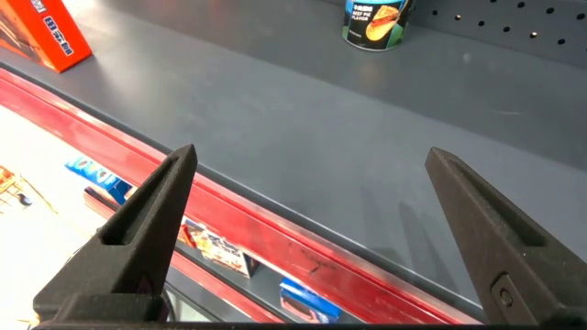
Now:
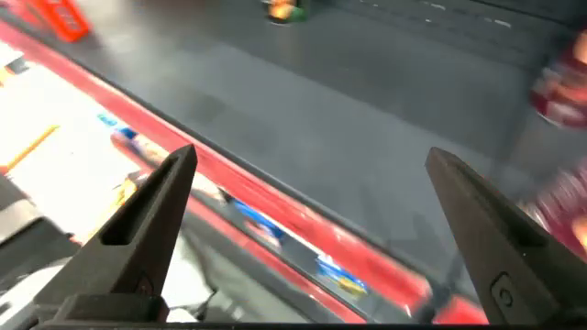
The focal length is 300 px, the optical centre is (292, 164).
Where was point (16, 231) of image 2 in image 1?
out of view
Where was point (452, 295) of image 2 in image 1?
out of view
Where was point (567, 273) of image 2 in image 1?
on the gripper
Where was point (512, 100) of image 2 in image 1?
out of view
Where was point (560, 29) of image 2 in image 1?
out of view
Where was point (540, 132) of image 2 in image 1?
out of view
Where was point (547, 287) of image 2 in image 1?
on the gripper
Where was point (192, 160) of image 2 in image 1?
on the gripper
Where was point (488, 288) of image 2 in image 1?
on the gripper
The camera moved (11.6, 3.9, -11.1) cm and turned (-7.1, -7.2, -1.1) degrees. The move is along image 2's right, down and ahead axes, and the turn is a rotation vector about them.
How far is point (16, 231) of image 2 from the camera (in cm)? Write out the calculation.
Same point in image 1: out of view, so can't triangulate
Depth: about 38.4 cm
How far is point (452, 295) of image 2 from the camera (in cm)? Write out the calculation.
Same point in image 1: out of view, so can't triangulate
Depth: about 24.9 cm
